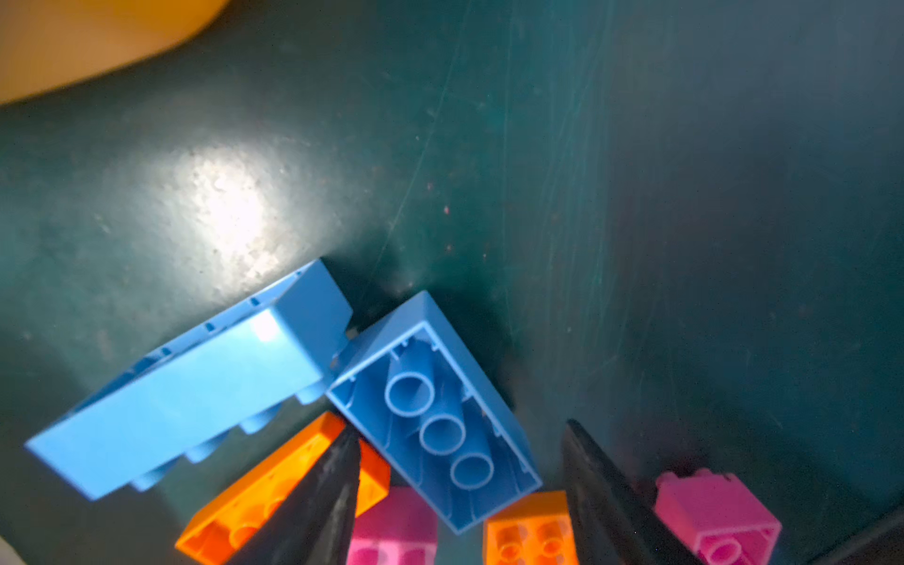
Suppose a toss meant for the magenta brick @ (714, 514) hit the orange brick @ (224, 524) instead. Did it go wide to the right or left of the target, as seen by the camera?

Left

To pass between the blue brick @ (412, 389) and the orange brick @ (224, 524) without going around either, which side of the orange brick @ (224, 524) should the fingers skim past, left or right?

Right

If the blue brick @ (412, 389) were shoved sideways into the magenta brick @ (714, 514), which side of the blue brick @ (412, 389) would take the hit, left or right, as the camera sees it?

Right

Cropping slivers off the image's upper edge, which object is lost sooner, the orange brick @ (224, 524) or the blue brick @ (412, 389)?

The blue brick

